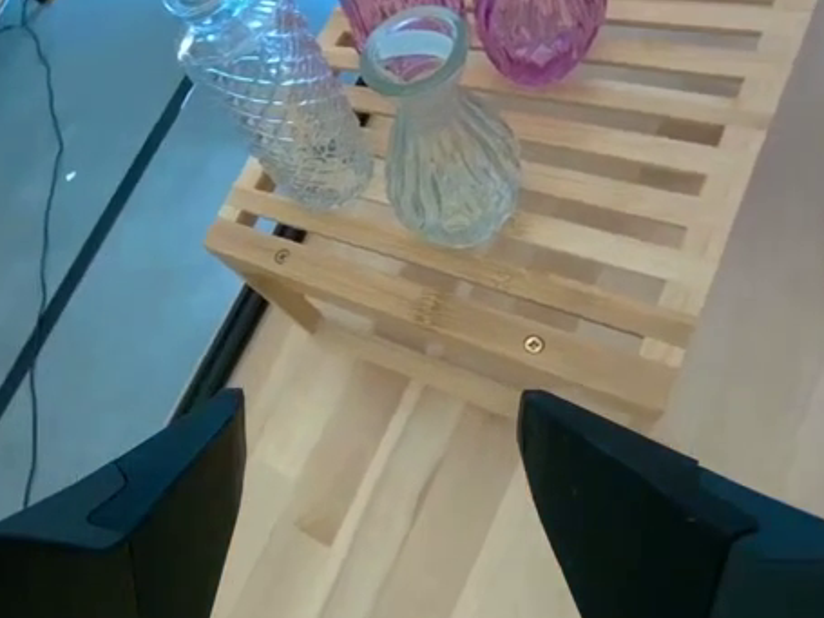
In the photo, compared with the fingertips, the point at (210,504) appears lower.
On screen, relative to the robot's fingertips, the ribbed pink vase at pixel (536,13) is higher.
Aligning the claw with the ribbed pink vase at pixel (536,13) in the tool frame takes 3.3 inches to the right and 3.6 inches up.
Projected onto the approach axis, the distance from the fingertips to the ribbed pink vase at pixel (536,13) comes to 7.7 inches.
